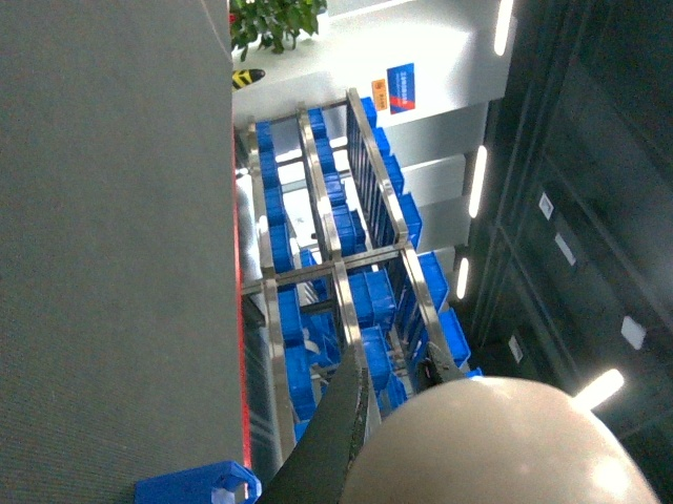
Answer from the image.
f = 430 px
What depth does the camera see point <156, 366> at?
41.6 cm
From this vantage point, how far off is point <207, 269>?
64.0 cm
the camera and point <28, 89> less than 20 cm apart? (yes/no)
No
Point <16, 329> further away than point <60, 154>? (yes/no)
No
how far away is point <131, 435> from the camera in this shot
34.9 cm
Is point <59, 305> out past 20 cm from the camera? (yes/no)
Yes
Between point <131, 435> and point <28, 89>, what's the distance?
29.2 cm
